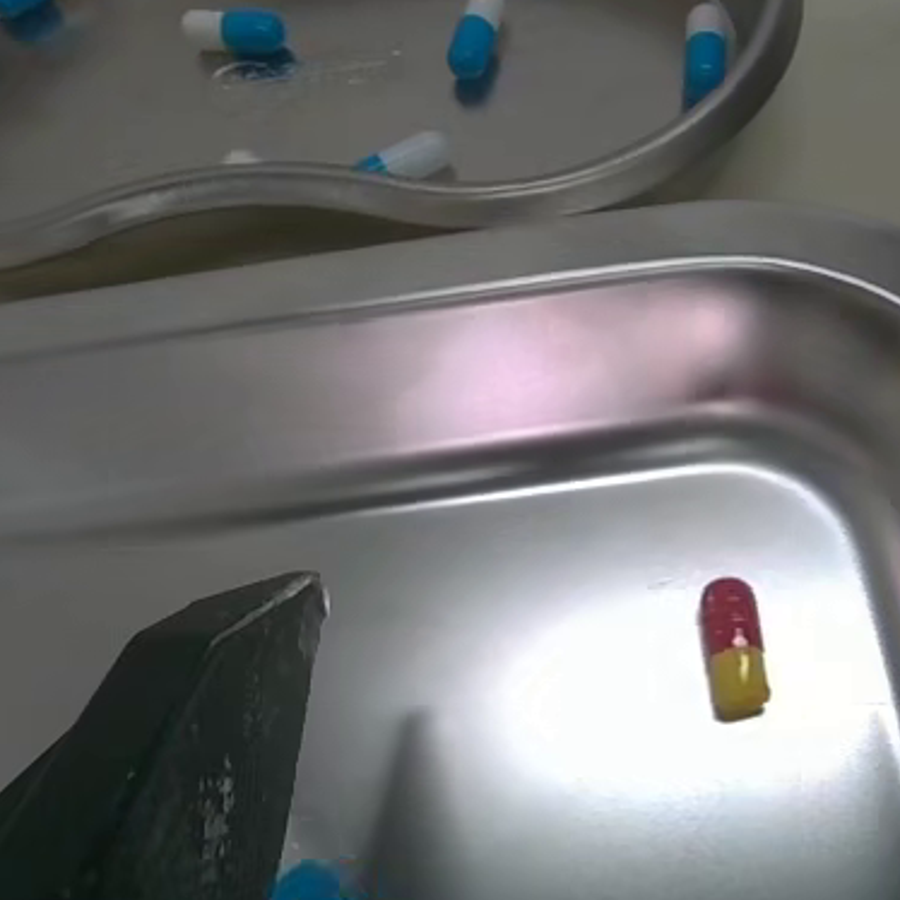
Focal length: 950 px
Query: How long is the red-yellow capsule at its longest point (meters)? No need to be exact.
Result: About 0.02 metres
